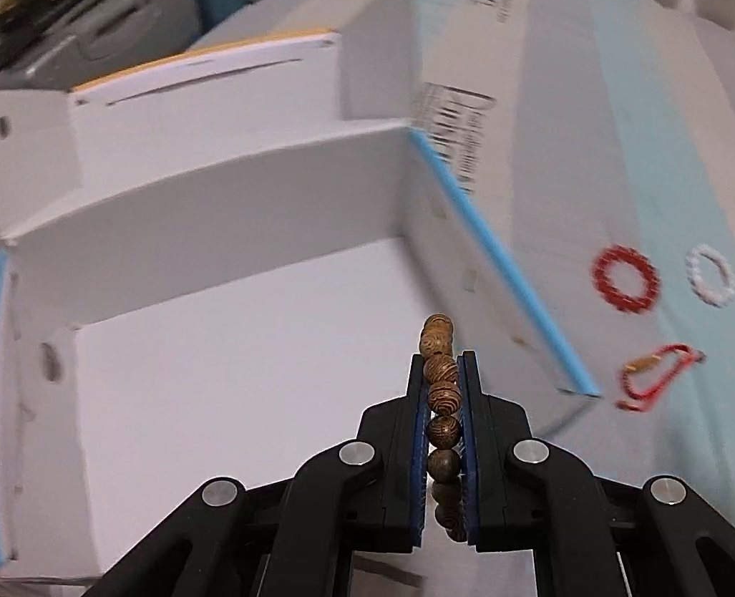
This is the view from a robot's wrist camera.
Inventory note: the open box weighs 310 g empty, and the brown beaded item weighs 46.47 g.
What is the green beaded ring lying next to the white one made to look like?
There is no green ring there; the beaded ring next to the white one is red.
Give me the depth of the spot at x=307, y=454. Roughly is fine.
0.29 meters.
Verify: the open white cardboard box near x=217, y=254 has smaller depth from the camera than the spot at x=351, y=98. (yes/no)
Yes.
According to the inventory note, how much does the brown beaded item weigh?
The brown beaded item weighs 46.47 g.
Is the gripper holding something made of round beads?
Yes
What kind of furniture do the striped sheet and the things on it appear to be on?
Bed
